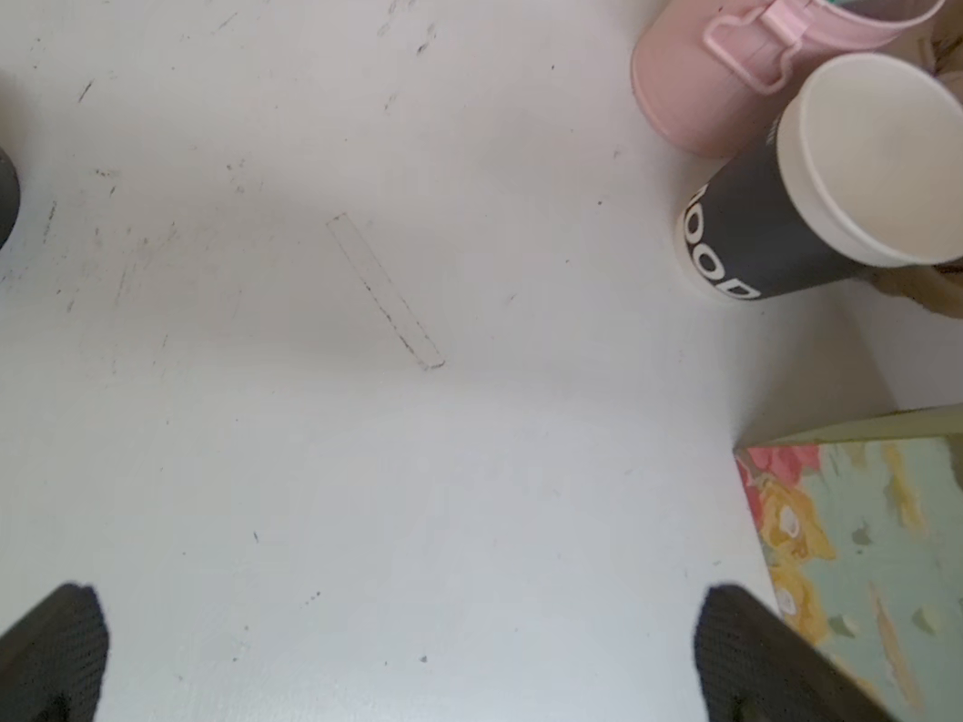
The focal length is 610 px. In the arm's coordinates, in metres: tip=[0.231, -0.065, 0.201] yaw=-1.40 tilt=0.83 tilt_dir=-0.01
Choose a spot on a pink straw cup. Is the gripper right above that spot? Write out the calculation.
Pink straw cup: at (714, 79)
Where the gripper would land: (315, 550)
Gap right in the picture ≈ 0.191 m
Gap up in the picture ≈ 0.210 m
Picture right, in the arm's axes = (cos(yaw), sin(yaw)) = (cos(-1.40), sin(-1.40)) = (0.170, -0.985)
Picture up, in the arm's axes = (-sin(yaw), cos(yaw)) = (0.985, 0.170)
Move = gap right · picture right + gap up · picture up = 0.191 · (0.170, -0.985) + 0.210 · (0.985, 0.170) = (0.239, -0.152) m
Target = tip + move = (0.231, -0.065) + (0.239, -0.152) = (0.470, -0.217) m
Length of the move = √(0.239² + (-0.152)²) = 0.283 m
Lined up (within 0.02 m)? 0.283 ≥ 0.02, so no
